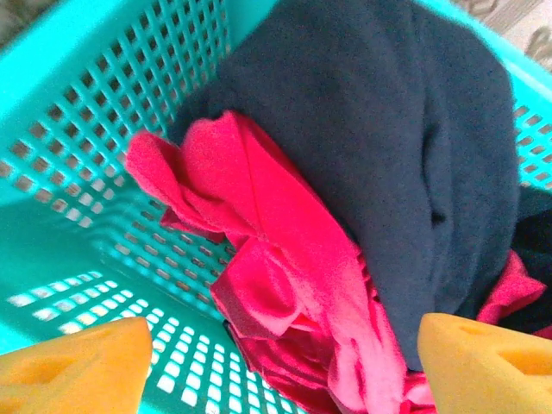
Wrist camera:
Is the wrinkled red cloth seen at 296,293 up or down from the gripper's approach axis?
Down.

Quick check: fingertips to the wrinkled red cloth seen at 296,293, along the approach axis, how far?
Around 4.8 cm.

